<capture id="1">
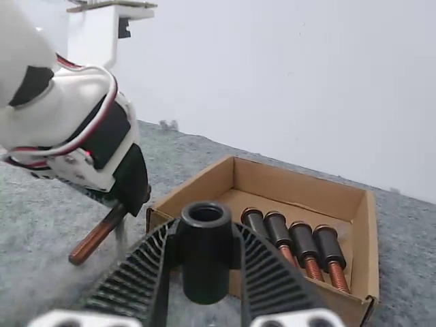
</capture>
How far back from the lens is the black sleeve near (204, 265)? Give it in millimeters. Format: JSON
{"value_mm": 112}
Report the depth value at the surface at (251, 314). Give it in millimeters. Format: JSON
{"value_mm": 76}
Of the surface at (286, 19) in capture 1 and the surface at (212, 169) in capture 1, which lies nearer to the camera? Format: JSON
{"value": "surface at (212, 169) in capture 1"}
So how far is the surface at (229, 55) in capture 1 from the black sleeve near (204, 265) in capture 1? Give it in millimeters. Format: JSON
{"value_mm": 421}
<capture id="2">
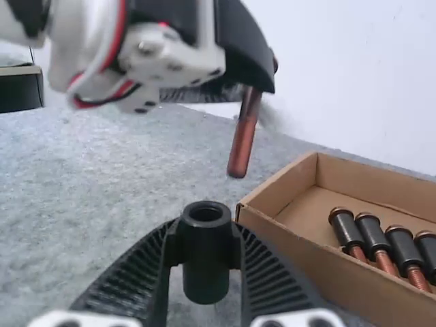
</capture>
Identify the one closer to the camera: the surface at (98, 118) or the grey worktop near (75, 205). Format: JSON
{"value": "grey worktop near (75, 205)"}
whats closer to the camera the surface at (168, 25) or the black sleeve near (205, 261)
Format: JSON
{"value": "surface at (168, 25)"}
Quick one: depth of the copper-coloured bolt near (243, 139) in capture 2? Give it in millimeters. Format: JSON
{"value_mm": 149}
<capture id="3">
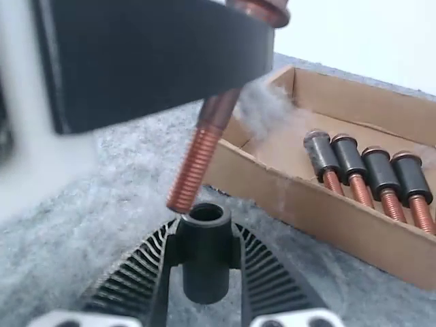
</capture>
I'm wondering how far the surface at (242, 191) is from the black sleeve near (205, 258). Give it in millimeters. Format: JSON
{"value_mm": 89}
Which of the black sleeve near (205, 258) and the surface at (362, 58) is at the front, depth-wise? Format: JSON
{"value": "black sleeve near (205, 258)"}
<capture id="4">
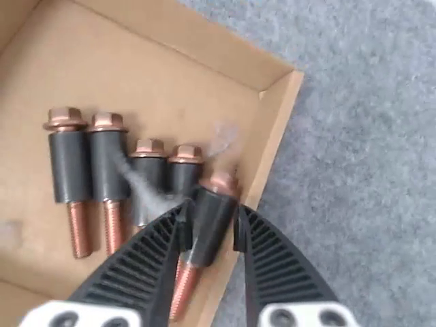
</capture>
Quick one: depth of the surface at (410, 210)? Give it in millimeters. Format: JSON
{"value_mm": 198}
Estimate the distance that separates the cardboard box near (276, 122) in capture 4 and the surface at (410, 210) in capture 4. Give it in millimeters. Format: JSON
{"value_mm": 117}
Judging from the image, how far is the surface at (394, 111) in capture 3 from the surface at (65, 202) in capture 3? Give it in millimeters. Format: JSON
{"value_mm": 271}
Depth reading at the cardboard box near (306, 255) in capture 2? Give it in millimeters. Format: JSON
{"value_mm": 195}
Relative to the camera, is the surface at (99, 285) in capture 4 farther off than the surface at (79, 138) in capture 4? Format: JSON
{"value": false}
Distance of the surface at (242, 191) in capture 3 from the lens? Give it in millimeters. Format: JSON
{"value_mm": 195}
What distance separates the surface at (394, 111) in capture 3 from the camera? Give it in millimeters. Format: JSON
{"value_mm": 272}
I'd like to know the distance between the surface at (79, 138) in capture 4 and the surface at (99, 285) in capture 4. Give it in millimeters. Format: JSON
{"value_mm": 88}
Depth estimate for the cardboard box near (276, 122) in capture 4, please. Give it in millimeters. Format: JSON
{"value_mm": 151}
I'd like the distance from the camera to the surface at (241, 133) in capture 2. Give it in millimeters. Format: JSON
{"value_mm": 151}
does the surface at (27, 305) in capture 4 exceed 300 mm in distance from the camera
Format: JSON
{"value": false}
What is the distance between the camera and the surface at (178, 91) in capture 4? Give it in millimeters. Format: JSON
{"value_mm": 180}
